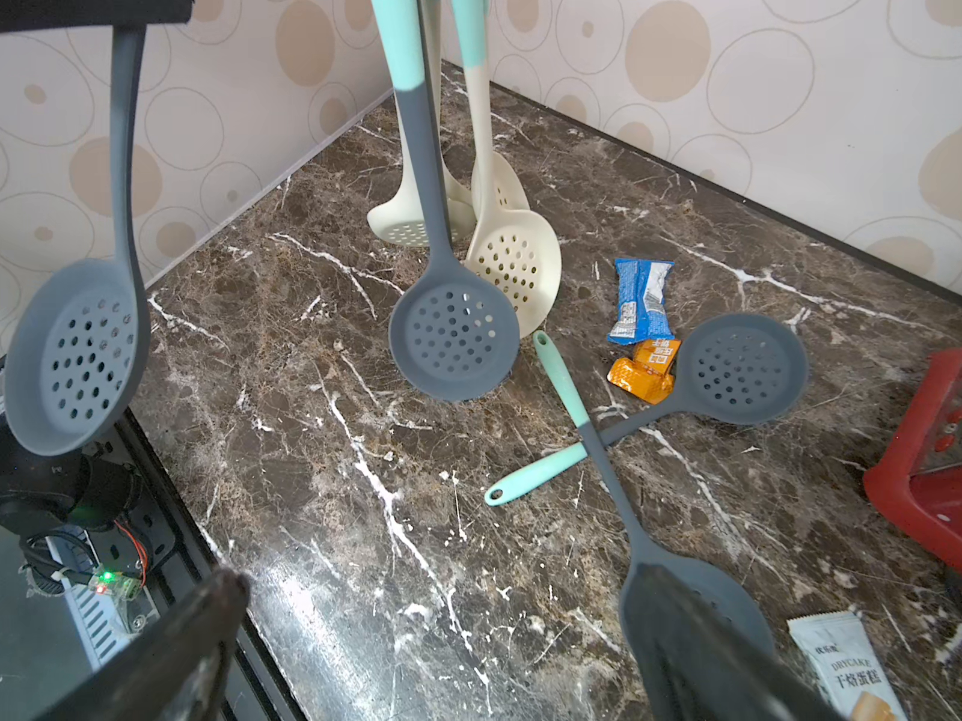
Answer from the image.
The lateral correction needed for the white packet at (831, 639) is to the right.
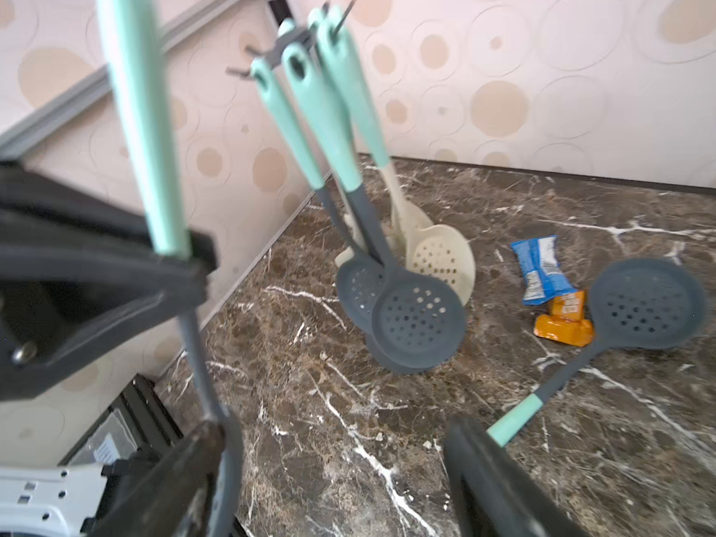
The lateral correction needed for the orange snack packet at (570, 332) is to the right.
